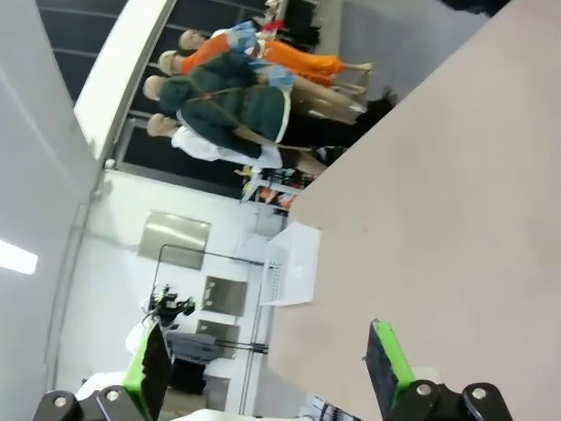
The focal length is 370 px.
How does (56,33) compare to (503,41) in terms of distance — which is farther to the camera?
(56,33)

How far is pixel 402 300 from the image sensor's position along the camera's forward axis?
0.558 m

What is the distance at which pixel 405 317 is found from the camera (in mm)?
537

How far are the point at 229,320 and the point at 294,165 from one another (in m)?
2.304

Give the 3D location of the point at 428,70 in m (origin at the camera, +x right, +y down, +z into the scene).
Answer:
(0.957, -0.906, 2.158)

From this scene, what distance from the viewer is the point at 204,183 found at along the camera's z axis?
449.1 centimetres

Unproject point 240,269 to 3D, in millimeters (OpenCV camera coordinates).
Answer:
(-477, 705, 4382)

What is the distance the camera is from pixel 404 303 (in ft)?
1.802

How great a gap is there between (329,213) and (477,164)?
1.743 ft

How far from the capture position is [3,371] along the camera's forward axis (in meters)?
2.403

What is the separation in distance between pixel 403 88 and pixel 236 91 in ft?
3.900

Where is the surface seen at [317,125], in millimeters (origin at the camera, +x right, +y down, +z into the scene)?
(233, -532, 2288)

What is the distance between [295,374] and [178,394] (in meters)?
3.405

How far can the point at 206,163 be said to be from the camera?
453.3cm

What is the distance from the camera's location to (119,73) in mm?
4017

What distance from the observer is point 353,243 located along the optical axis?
2.569 feet

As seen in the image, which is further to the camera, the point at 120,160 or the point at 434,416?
the point at 120,160

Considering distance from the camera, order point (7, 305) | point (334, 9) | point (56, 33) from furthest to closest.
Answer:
point (334, 9) > point (56, 33) > point (7, 305)

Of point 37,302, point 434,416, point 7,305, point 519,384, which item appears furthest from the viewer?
point 37,302

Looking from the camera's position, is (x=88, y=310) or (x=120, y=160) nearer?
(x=88, y=310)

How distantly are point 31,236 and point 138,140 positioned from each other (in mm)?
2037

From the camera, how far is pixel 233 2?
5.149m

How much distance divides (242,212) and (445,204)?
4.130 meters
